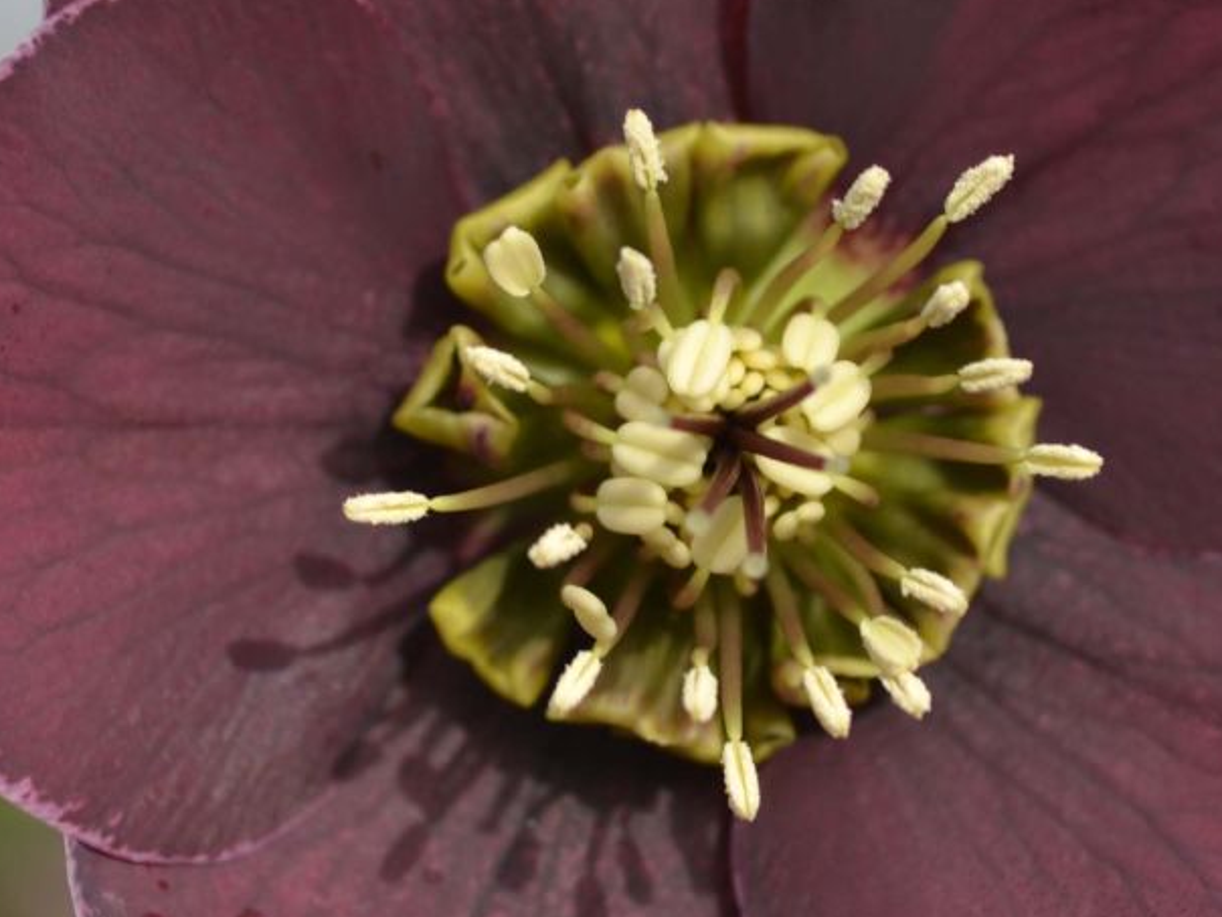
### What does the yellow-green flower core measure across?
0.024 m

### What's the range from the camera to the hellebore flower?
0.158 m

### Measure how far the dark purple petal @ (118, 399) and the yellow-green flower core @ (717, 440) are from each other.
0.025 m

